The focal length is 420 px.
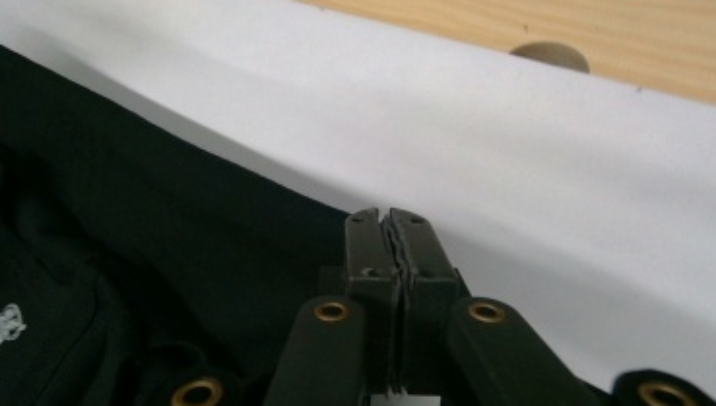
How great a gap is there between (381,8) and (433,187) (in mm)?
172

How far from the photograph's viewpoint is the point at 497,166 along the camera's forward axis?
0.679 ft

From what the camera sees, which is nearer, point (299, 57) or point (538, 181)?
point (538, 181)

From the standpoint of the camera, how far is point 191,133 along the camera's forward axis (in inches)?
10.48

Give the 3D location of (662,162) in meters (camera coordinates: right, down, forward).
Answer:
(0.134, -0.018, 0.190)

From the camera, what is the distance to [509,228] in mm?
191

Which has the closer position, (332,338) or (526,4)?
(332,338)

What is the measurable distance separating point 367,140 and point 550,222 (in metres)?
0.100

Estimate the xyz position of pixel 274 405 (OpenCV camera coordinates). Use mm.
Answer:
(-11, 26, 53)

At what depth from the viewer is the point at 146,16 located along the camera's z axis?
0.342 m

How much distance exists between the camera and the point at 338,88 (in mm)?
255

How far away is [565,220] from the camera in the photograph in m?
0.187

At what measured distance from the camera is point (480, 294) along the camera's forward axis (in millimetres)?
181

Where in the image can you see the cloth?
(76, 220)

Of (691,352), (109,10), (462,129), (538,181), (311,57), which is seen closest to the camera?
(691,352)

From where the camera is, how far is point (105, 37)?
34.3 centimetres

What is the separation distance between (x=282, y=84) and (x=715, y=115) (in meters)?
0.223

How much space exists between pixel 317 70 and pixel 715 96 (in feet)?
0.703
